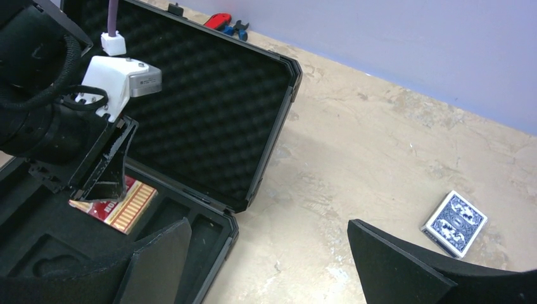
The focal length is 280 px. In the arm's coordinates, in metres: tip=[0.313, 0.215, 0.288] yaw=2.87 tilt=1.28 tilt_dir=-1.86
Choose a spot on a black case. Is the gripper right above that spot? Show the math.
Black case: pixel (211, 120)
Going straight down, the gripper lands at: (258, 283)
Gap right in the picture ≈ -0.070 m
Gap up in the picture ≈ 0.188 m
Picture right, in the arm's axes = (cos(yaw), sin(yaw)) = (cos(2.87), sin(2.87)) = (-0.963, 0.268)
Picture up, in the arm's axes = (-sin(yaw), cos(yaw)) = (-0.268, -0.963)
Move = gap right × picture right + gap up × picture up = -0.070 × (-0.963, 0.268) + 0.188 × (-0.268, -0.963) = (0.017, -0.200) m
Target = tip + move = (0.313, 0.215) + (0.017, -0.200) = (0.330, 0.015) m
Length of the move = √(0.017² + (-0.200)²) = 0.201 m
Lined up (within 0.02 m)? 0.201 ≥ 0.02, so no
